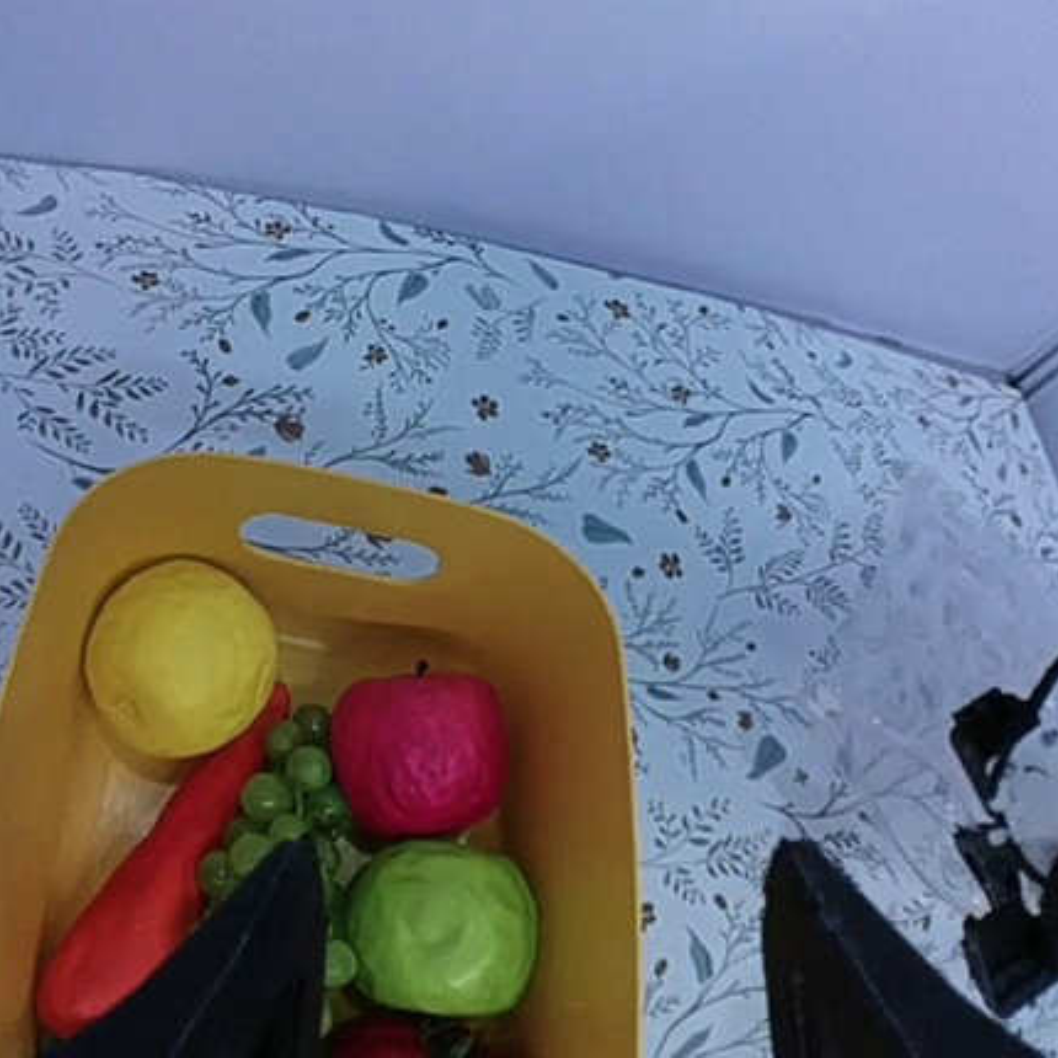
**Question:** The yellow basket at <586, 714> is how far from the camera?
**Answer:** 30.9 centimetres

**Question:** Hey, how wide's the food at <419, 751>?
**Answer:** 6.8 centimetres

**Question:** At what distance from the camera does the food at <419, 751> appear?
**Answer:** 30.0 centimetres

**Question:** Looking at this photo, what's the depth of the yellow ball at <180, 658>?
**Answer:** 27.8 centimetres

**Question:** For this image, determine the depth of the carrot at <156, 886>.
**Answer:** 26.1 centimetres

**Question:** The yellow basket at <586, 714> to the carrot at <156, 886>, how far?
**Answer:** 17.8 centimetres

